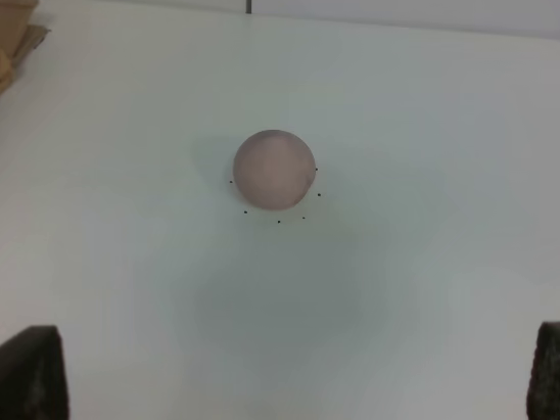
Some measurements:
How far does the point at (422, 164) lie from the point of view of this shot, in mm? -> The depth is 549 millimetres.
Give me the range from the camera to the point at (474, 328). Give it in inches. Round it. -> The depth is 17 inches.
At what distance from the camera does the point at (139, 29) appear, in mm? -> Depth: 682 millimetres.
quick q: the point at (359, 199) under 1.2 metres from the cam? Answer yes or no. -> Yes
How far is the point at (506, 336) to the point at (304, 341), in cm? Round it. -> Around 14 centimetres.
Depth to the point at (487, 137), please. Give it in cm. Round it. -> Somewhere near 57 centimetres.
